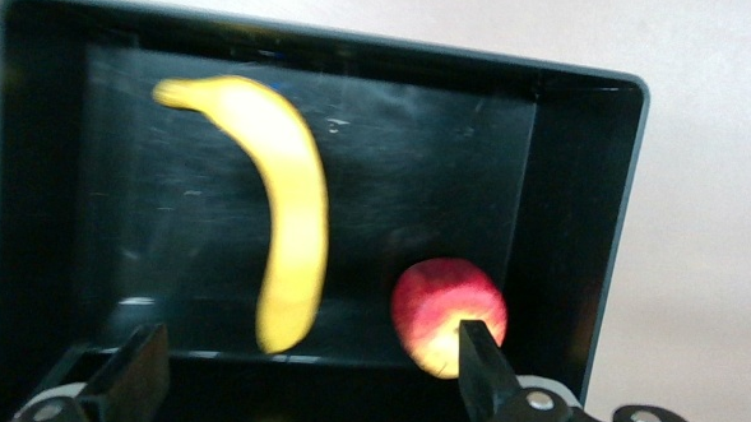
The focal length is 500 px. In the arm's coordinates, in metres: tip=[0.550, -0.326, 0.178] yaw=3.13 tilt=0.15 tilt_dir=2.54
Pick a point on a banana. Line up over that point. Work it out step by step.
Banana: at (286, 204)
Spot straight below the gripper: (301, 208)
Error right in the picture ≈ -0.009 m
Error up in the picture ≈ 0.002 m
Picture right, in the arm's axes = (cos(yaw), sin(yaw)) = (cos(3.13), sin(3.13)) = (-1.000, 0.012)
Picture up, in the arm's axes = (-sin(yaw), cos(yaw)) = (-0.012, -1.000)
Move = error right × picture right + error up × picture up = -0.009 × (-1.000, 0.012) + 0.002 × (-0.012, -1.000) = (0.009, -0.002) m
Target = tip + move = (0.550, -0.326) + (0.009, -0.002) = (0.559, -0.328) m
Distance to move = √(0.009² + (-0.002)²) = 0.009 m
Lined up before the move (within 0.02 m)? 0.009 < 0.02, so yes
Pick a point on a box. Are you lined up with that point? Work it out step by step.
Box: at (316, 40)
Spot straight below the gripper: (301, 208)
Error right in the picture ≈ 0.010 m
Error up in the picture ≈ 0.099 m
Picture right, in the arm's axes = (cos(yaw), sin(yaw)) = (cos(3.13), sin(3.13)) = (-1.000, 0.012)
Picture up, in the arm's axes = (-sin(yaw), cos(yaw)) = (-0.012, -1.000)
Move = error right × picture right + error up × picture up = 0.010 × (-1.000, 0.012) + 0.099 × (-0.012, -1.000) = (-0.011, -0.099) m
Target = tip + move = (0.550, -0.326) + (-0.011, -0.099) = (0.539, -0.425) m
Distance to move = √((-0.011)² + (-0.099)²) = 0.100 m
Lined up (within 0.02 m)? 0.100 ≥ 0.02, so no
